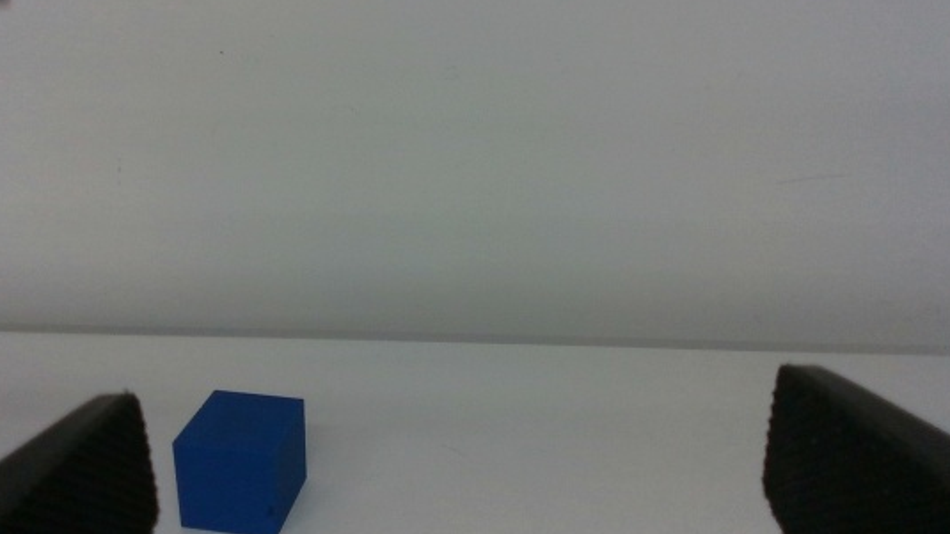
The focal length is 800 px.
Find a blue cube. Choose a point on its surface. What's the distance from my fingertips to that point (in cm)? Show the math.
Where the fingertips would meet: at (471, 463), depth ≈ 11.9 cm
Blue cube: at (242, 440), depth ≈ 40.7 cm
Forward = object depth - fingertip depth = 40.7 - 11.9 = 28.8 cm
Right of the fingertips ≈ -9.8 cm
Down from the fingertips ≈ 6.6 cm
Straight-line distance = √(forward² + right² + down²) = √(28.8² + (-9.8)² + 6.6²) = 31.1 cm
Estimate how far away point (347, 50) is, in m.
0.574
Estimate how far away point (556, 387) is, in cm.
55.3
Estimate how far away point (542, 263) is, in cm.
63.4
